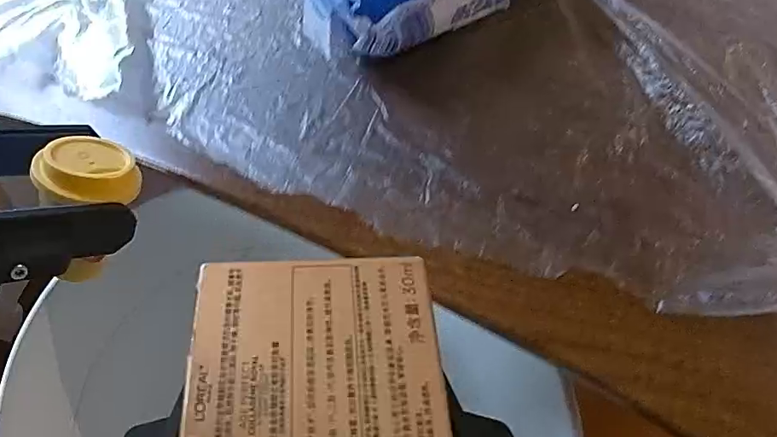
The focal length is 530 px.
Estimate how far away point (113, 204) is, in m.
0.15
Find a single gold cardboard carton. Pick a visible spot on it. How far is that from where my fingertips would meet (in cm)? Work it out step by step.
Where the fingertips would meet: at (326, 398), depth: about 12.9 cm
Single gold cardboard carton: at (315, 404), depth: about 8.7 cm
Ahead = object depth - fingertip depth = 8.7 - 12.9 = -4.2 cm
Right of the fingertips: about -0.2 cm
Down from the fingertips: about -1.1 cm
Straight-line distance = sqrt(ahead^2 + right^2 + down^2) = sqrt((-4.2)^2 + (-0.2)^2 + (-1.1)^2) = 4.3 cm
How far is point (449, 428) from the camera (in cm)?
8.5
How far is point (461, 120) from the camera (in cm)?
17.0
